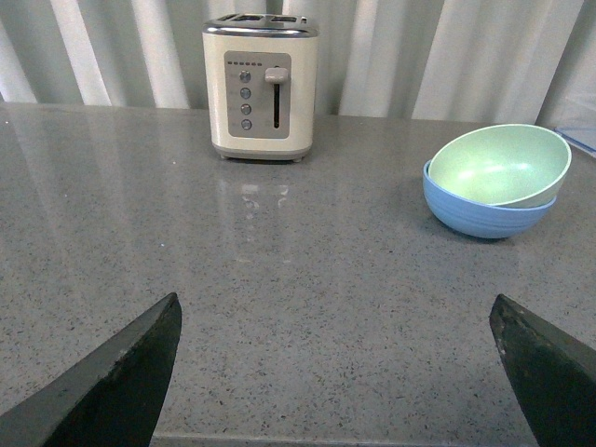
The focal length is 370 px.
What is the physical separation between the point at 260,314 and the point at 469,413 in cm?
15.8

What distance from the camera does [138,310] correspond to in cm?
29.3

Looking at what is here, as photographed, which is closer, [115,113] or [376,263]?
[376,263]

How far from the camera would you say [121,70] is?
76.5 cm

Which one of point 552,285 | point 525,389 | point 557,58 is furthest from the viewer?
point 557,58

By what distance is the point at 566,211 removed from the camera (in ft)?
1.512

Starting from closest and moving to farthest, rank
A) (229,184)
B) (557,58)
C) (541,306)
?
(541,306), (229,184), (557,58)

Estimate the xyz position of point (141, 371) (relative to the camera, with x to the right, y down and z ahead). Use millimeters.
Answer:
(-33, 30, 78)

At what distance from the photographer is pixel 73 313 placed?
288mm

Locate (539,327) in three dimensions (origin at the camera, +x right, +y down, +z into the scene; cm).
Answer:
(5.5, 2.2, 8.4)

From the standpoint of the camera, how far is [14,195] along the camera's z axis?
1.479ft

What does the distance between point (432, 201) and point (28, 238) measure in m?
0.418

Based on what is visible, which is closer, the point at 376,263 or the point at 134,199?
the point at 376,263

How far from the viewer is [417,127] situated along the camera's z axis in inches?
29.66

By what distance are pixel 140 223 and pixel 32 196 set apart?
0.531 ft

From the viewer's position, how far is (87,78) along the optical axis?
2.477 feet

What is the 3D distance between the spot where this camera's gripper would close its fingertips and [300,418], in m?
0.151

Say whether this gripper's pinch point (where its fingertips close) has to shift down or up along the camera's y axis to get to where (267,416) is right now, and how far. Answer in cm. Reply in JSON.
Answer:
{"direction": "down", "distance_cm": 9.1}

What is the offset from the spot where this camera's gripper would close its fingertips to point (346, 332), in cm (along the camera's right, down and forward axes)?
(2.8, 5.7, 17.9)

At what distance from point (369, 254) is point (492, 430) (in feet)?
0.601

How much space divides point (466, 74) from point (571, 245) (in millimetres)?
484

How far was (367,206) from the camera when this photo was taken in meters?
0.455

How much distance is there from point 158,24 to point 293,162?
400 millimetres

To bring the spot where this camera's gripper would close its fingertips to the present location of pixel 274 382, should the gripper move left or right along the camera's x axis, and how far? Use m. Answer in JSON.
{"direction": "left", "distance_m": 0.024}

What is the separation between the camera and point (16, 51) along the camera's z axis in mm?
732

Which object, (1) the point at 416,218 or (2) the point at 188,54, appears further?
(2) the point at 188,54

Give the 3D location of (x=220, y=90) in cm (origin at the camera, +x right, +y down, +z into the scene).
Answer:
(-10.1, -18.0, 48.2)
